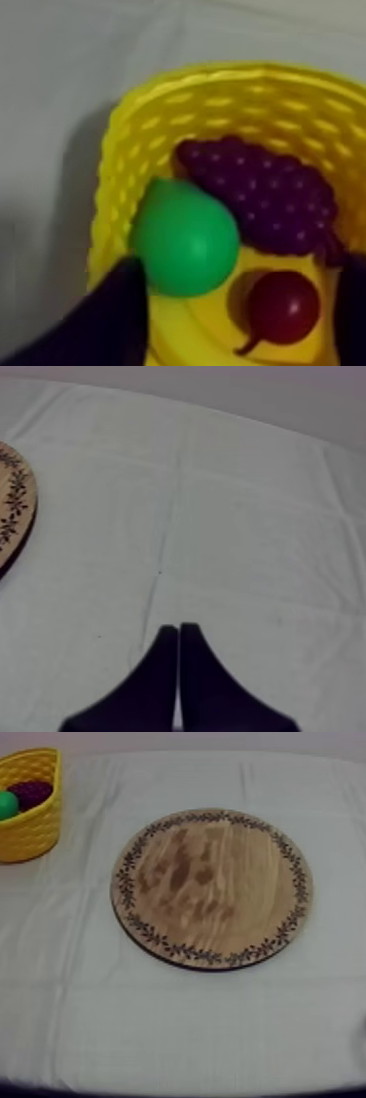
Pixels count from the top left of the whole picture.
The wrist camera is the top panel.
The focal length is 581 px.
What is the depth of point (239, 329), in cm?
37.4
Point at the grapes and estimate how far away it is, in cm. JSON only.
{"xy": [266, 193], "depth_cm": 39.3}
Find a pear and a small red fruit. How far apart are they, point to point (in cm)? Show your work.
Pear: pixel (183, 239), depth: about 35.0 cm
Small red fruit: pixel (284, 304), depth: about 36.5 cm
Gap across the image: about 7.9 cm
Depth gap = 36.5 - 35.0 = 1.5 cm
Straight-line distance = sqrt(gap across the image^2 + depth gap^2) = sqrt(7.9^2 + 1.5^2) = 8.0 cm
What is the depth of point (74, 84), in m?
0.476
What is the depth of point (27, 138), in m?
0.448
